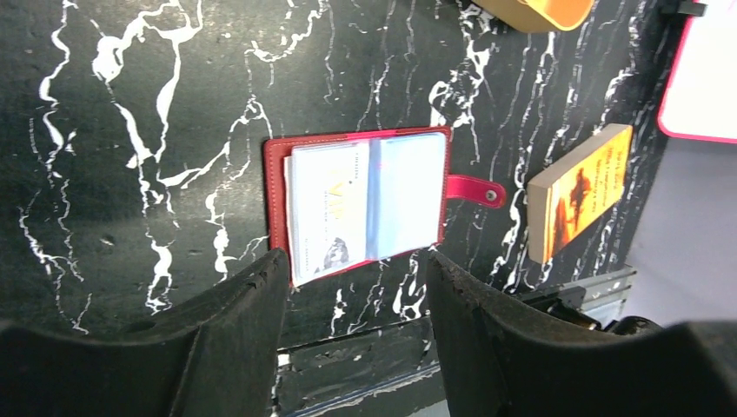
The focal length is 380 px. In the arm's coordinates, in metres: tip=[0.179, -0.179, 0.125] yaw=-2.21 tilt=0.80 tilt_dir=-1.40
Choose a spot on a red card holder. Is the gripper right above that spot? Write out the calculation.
Red card holder: pixel (464, 187)
Where the gripper would land: (255, 192)
Error right in the picture ≈ 0.183 m
Error up in the picture ≈ -0.021 m
Picture right, in the arm's axes = (cos(yaw), sin(yaw)) = (cos(-2.21), sin(-2.21)) = (-0.597, -0.803)
Picture up, in the arm's axes = (-sin(yaw), cos(yaw)) = (0.803, -0.597)
Move = error right × picture right + error up × picture up = 0.183 × (-0.597, -0.803) + (-0.021) × (0.803, -0.597) = (-0.126, -0.134) m
Goal = tip + move = (0.179, -0.179) + (-0.126, -0.134) = (0.053, -0.313) m
Distance to move = √((-0.126)² + (-0.134)²) = 0.184 m
Lined up (within 0.02 m)? 0.184 ≥ 0.02, so no
